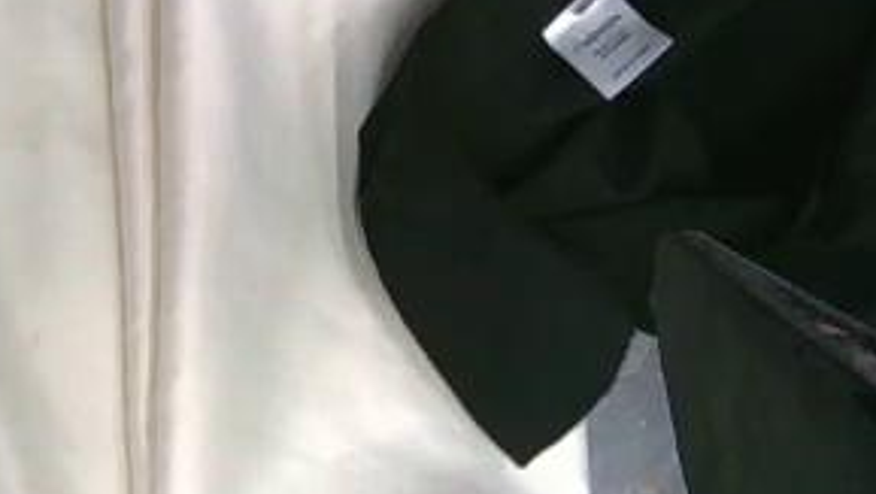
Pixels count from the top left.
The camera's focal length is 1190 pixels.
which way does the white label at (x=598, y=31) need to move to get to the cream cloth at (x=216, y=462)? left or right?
left
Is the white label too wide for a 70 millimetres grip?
nope
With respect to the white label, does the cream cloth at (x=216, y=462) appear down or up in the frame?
down
